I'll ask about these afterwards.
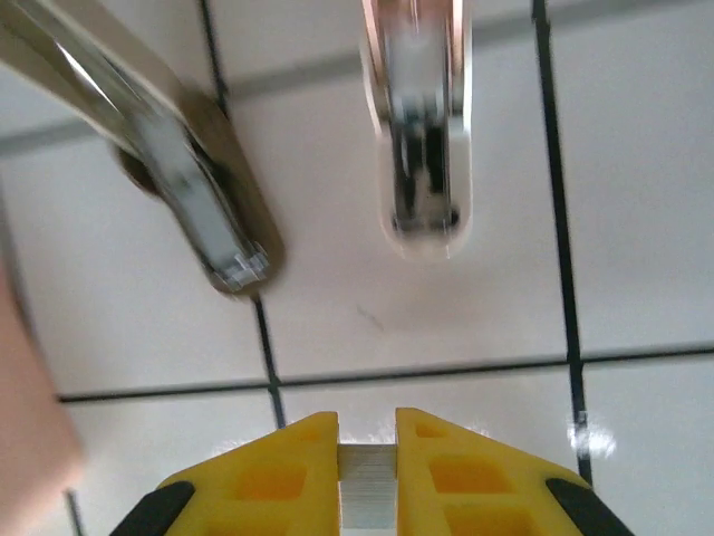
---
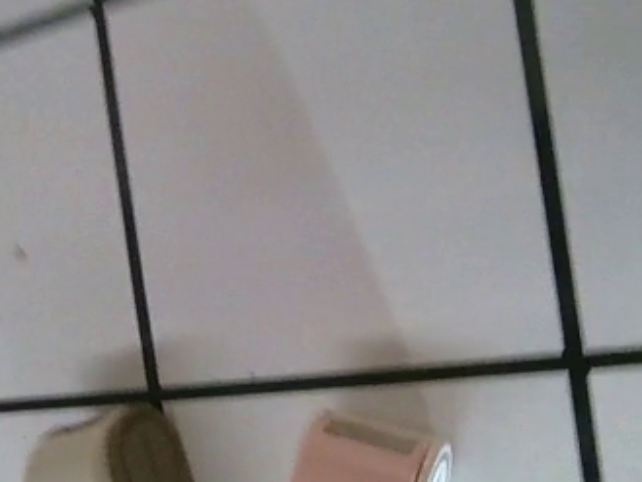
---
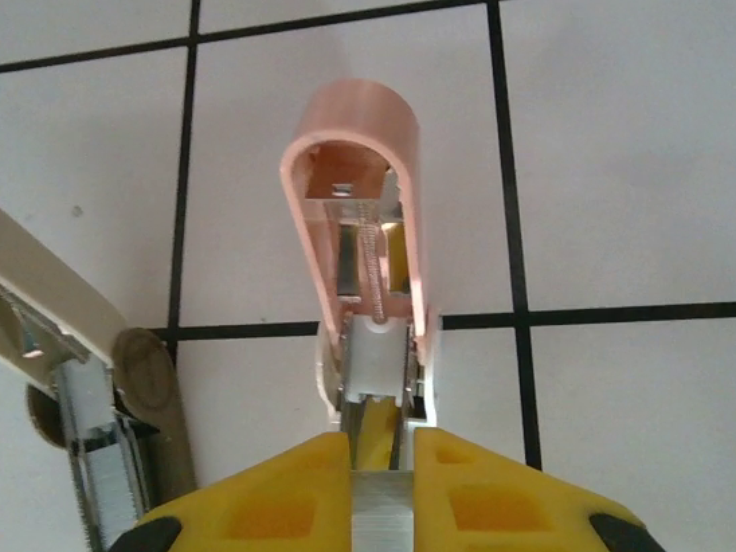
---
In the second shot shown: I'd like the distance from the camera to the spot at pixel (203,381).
0.185 m
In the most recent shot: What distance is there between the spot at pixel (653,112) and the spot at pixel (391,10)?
0.085 m
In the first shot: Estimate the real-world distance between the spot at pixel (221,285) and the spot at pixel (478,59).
0.104 m
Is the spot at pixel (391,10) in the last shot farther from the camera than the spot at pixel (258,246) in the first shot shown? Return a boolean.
true
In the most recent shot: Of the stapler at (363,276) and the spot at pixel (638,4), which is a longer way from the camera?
the spot at pixel (638,4)
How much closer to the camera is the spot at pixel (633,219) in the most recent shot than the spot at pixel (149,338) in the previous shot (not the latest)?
0.051 m
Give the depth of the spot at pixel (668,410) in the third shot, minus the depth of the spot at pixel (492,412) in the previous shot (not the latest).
-0.031 m
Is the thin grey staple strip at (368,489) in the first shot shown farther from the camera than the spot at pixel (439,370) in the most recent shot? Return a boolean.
false
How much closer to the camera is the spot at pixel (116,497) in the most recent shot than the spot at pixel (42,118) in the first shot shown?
0.028 m
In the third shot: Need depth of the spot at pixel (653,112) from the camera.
0.145 m
